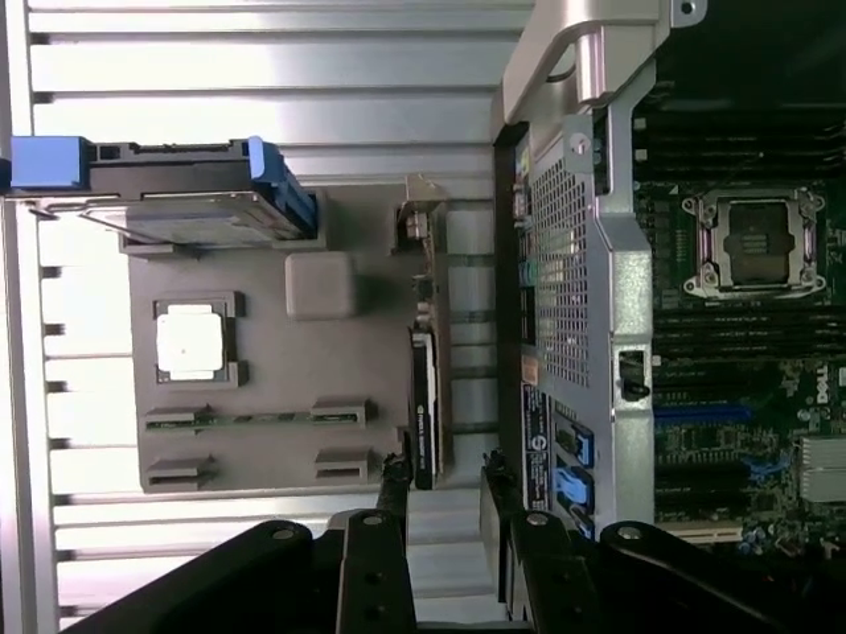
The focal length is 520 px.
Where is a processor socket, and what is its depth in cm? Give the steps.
Position in the image: (756, 234)
Edges: (753, 190), (755, 297)
Apparent size = sqrt((755 - 753)^2 + (297 - 190)^2) = 107 px
Real size ≈ 7.4 cm
Depth = focal length * real size / apparent size = 520 * 7.4 / 107 = 36.0 cm
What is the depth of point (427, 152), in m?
0.365
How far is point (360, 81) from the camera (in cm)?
36.2
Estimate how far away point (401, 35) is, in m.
0.362
